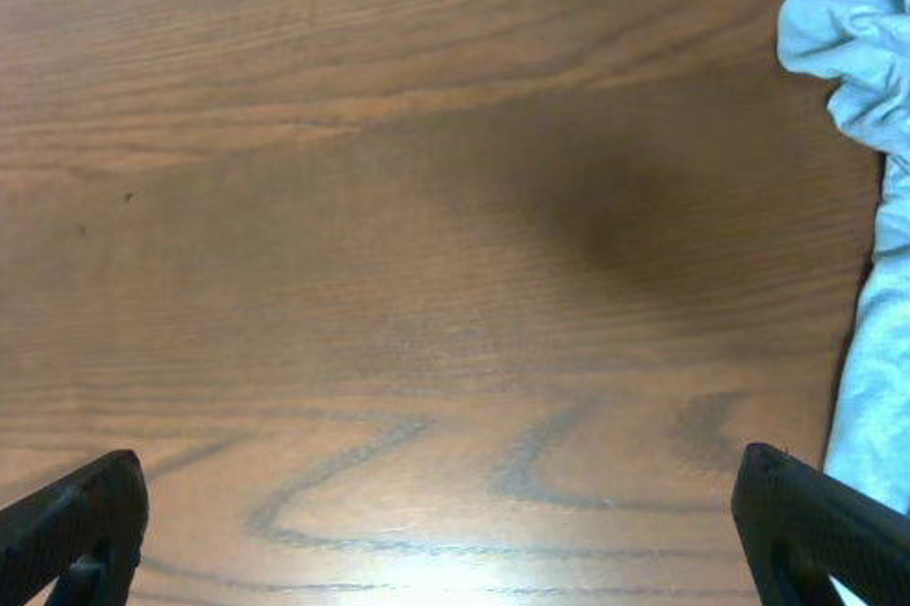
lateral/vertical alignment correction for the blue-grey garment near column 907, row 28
Needs 23.2 cm right and 6.2 cm up to point at the blue-grey garment.
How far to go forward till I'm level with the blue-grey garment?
Approx. 24.9 cm.
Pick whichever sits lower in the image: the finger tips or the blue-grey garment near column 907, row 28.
In the image, the finger tips appear lower than the blue-grey garment near column 907, row 28.
